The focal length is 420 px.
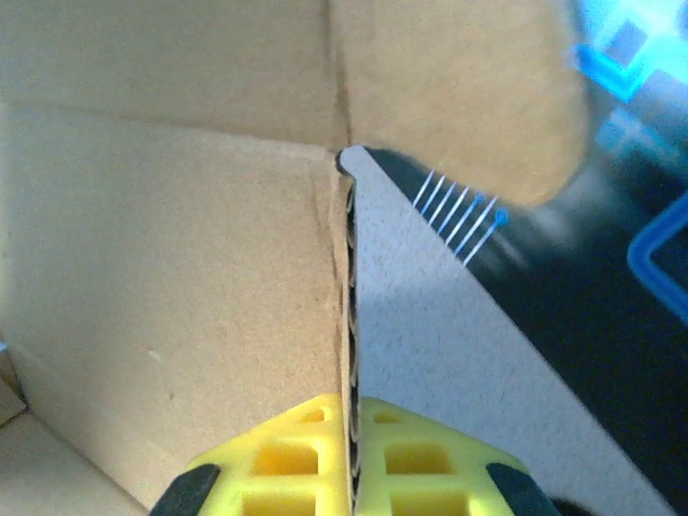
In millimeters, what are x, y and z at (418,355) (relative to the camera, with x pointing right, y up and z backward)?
(74, -94, -424)

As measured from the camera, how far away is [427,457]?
0.08m

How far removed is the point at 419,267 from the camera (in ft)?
1.67

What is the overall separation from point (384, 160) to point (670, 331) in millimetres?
395

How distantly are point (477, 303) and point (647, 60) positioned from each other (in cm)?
27.9

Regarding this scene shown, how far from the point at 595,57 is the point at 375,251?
0.28m

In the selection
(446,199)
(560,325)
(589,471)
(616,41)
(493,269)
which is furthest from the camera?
(446,199)

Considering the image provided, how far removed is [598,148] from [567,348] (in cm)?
20.6

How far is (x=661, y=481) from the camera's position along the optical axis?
396mm

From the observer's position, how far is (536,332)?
469 mm

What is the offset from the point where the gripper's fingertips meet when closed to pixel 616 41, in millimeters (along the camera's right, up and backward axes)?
(224, 218, -253)

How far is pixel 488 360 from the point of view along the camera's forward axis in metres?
0.45

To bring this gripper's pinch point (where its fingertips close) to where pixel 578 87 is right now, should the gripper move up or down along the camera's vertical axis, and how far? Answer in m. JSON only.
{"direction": "up", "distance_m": 0.193}

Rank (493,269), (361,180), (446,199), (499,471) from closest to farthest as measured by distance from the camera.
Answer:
(499,471) → (493,269) → (446,199) → (361,180)

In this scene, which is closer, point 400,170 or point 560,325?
point 560,325

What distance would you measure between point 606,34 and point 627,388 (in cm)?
32.2

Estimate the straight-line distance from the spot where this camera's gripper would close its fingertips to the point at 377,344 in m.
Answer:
0.33

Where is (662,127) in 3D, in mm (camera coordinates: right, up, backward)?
(254, 108, -334)

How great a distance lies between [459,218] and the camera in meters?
0.52

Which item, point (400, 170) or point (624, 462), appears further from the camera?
point (400, 170)

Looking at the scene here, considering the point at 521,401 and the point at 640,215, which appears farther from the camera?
the point at 521,401

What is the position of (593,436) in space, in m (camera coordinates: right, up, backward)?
(0.251, -0.177, -0.421)

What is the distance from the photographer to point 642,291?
373 millimetres

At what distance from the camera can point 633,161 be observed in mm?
356

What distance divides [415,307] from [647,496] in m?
0.28

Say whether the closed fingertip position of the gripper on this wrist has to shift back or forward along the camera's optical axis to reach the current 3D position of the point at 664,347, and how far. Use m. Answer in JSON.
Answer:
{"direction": "forward", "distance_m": 0.275}

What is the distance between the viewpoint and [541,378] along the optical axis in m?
0.45
